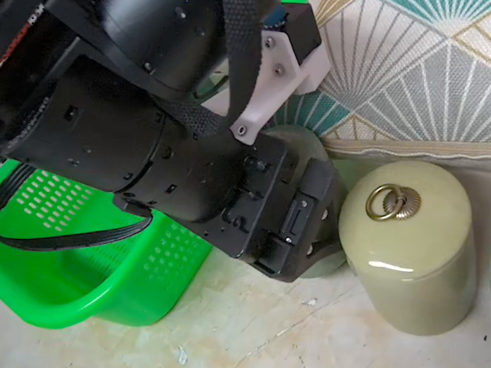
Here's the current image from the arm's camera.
Operator: I'm curious how long the pale green tea canister at pixel (406,213) is. Roughly is fine.
Robot: 11 centimetres.
Operator: Between the pale green tea canister at pixel (406,213) and the green basket, which is nearer the lens?
Robot: The pale green tea canister.
Operator: Width of the pale green tea canister at pixel (406,213) please. Roughly is fine.
Robot: 7 centimetres.
